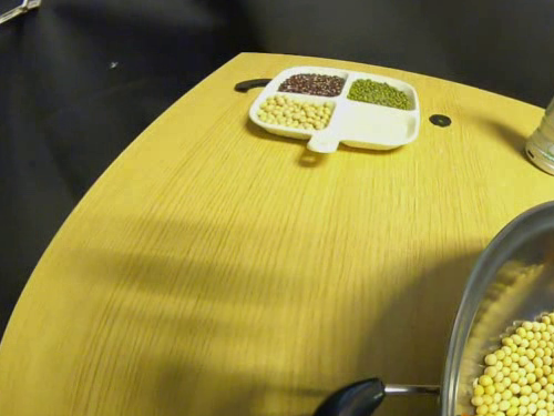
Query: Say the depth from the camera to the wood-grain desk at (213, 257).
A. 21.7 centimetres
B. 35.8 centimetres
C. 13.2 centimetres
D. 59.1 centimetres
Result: A
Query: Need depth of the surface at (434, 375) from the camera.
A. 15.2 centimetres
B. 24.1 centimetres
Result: A
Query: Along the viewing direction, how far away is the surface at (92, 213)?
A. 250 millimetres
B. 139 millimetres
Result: A
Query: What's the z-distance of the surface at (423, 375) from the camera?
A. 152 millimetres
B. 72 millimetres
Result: A
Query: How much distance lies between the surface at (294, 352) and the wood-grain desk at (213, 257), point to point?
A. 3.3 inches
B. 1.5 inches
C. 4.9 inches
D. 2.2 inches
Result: A
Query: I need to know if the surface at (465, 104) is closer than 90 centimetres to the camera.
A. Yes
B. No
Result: A
